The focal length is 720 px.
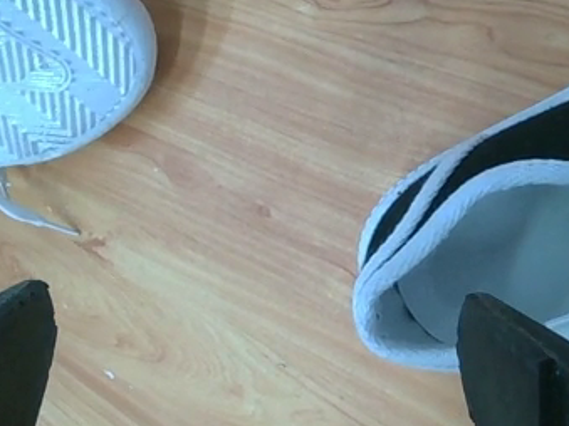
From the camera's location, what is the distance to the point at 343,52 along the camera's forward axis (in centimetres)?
29.1

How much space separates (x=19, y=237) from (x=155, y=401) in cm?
12.6

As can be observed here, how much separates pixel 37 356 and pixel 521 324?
0.089m

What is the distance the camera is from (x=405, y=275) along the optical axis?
0.705ft

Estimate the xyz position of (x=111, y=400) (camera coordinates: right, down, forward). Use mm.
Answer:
(-95, 103, 394)

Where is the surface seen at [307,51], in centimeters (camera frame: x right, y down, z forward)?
(1.0, -6.7, 29.9)

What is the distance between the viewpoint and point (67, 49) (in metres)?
0.313

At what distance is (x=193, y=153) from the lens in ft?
1.109

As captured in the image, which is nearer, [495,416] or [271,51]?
[495,416]

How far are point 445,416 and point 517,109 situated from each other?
12.5cm

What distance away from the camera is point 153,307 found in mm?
367

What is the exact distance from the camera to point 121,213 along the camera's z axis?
1.209ft

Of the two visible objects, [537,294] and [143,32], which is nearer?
[537,294]

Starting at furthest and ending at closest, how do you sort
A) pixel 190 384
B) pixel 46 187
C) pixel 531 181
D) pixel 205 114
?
pixel 46 187, pixel 190 384, pixel 205 114, pixel 531 181

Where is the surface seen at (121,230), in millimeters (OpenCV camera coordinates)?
(-84, 9, 370)

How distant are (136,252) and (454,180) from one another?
0.207 m

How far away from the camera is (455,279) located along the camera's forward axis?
0.216 meters

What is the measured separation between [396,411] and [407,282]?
0.350 ft

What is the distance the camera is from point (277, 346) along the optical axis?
0.330 metres

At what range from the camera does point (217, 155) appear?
33.1 cm

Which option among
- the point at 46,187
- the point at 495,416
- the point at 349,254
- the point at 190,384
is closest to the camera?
the point at 495,416

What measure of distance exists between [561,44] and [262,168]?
13.3 centimetres

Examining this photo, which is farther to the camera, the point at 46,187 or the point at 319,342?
the point at 46,187
